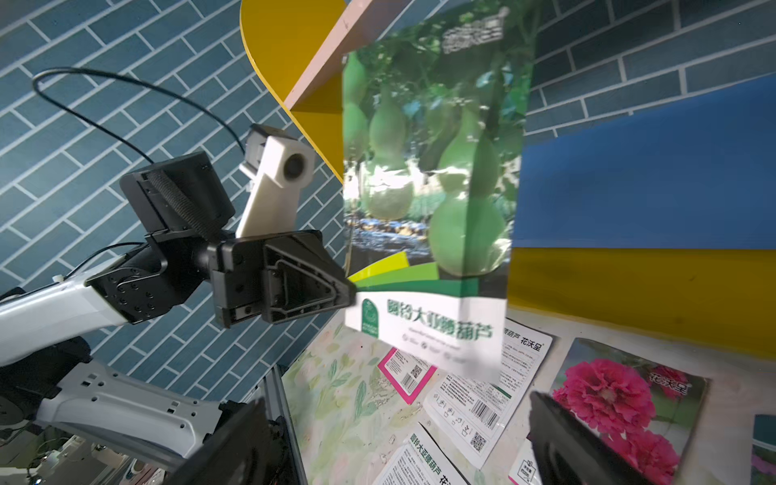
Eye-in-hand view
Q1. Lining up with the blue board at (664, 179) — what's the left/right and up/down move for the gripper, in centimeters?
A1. Right by 25.0 centimeters, up by 3.2 centimeters.

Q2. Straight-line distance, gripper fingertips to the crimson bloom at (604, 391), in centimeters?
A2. 31.3 centimeters.

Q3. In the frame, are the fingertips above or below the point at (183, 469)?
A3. Above.

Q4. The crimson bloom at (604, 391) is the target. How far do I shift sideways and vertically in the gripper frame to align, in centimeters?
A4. Right by 22.6 centimeters, down by 16.7 centimeters.

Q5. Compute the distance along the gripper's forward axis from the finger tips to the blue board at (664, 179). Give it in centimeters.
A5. 19.3 centimeters.

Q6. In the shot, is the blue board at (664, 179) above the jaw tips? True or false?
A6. True.

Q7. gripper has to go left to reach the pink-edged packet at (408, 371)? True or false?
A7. False.

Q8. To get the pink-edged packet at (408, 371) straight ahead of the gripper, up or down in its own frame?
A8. Down.

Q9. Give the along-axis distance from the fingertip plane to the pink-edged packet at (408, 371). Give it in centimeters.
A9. 27.1 centimeters.

